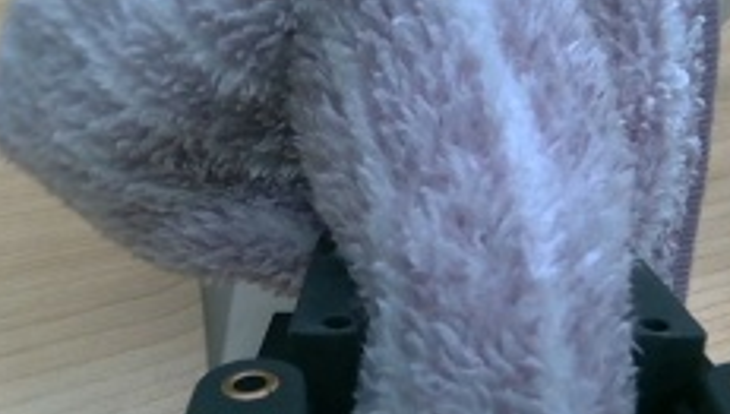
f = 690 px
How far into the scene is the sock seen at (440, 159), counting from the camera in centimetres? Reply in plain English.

I'd estimate 7.6 cm.

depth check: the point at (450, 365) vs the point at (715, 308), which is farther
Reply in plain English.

The point at (715, 308) lies farther out.

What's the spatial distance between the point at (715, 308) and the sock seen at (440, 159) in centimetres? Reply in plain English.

Close to 17.2 cm.

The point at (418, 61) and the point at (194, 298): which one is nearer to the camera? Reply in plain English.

That would be the point at (418, 61).

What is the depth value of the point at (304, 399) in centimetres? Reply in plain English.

It's 6.9 cm away.

